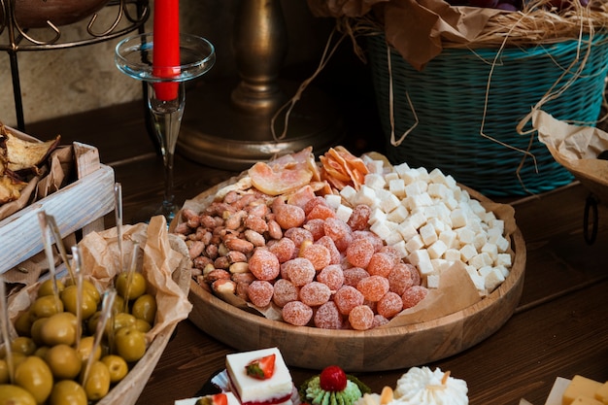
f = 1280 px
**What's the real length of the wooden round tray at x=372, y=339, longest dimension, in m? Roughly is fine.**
approximately 0.3 m

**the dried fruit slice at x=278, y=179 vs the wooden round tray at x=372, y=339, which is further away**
the dried fruit slice

